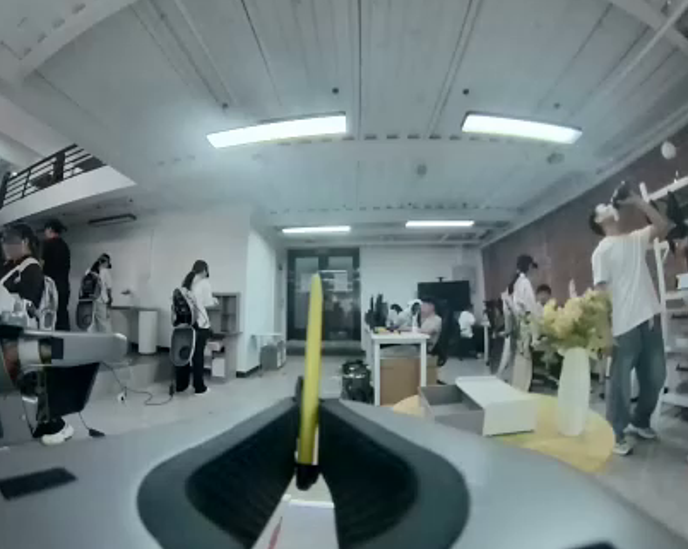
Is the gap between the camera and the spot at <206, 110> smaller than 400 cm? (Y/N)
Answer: Y
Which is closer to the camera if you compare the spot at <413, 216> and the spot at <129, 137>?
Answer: The spot at <129, 137>
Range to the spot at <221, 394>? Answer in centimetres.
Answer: Roughly 291 cm
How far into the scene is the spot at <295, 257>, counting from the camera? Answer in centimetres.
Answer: Roughly 560 cm
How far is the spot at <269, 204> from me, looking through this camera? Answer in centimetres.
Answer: Roughly 455 cm
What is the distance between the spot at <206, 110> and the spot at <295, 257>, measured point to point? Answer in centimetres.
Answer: Roughly 372 cm
